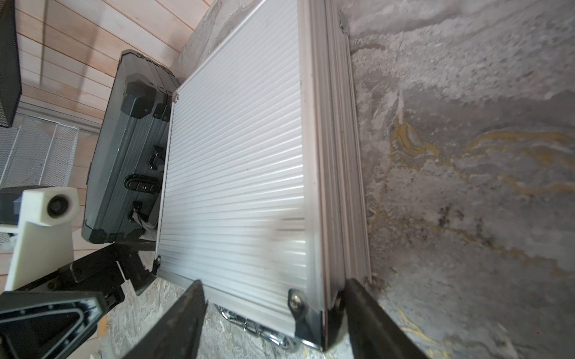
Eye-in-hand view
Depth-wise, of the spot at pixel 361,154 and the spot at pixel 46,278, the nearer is the spot at pixel 361,154.
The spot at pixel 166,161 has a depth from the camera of 243 mm.
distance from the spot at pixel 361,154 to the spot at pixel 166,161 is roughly 217 mm
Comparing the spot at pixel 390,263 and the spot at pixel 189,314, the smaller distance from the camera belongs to the spot at pixel 189,314.
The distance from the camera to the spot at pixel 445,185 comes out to 112 mm.
